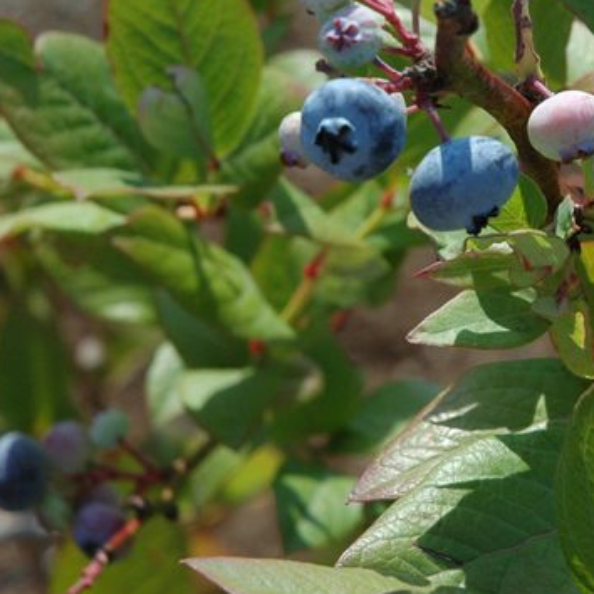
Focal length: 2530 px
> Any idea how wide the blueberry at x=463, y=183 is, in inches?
Around 0.5 inches
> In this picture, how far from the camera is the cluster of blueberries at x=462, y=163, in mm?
Around 296 millimetres
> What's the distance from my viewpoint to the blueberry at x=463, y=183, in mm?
Around 296 millimetres
